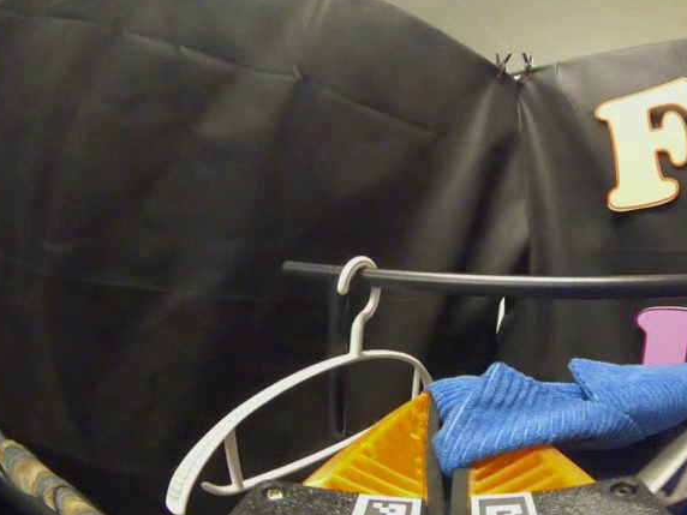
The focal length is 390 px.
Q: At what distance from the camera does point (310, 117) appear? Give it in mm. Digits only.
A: 666
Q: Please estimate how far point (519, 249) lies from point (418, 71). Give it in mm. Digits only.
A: 621
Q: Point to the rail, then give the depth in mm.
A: (615, 283), 219 millimetres
